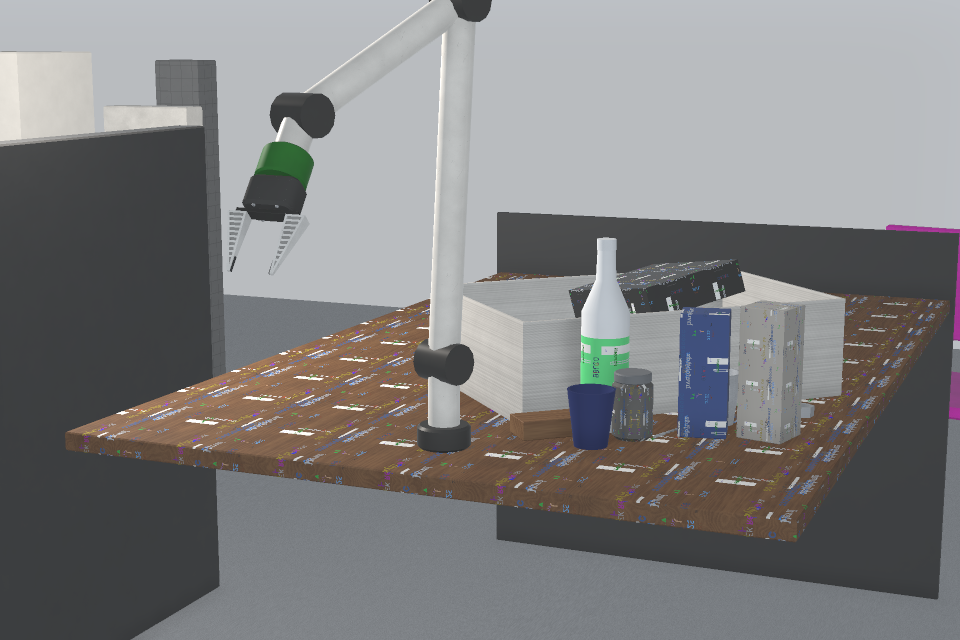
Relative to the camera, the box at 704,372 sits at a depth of 2.3 metres.
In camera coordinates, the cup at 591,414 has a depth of 2.2 metres.
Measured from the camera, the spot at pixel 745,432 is 2.3 metres away.
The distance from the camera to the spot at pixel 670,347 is 2.5 metres.
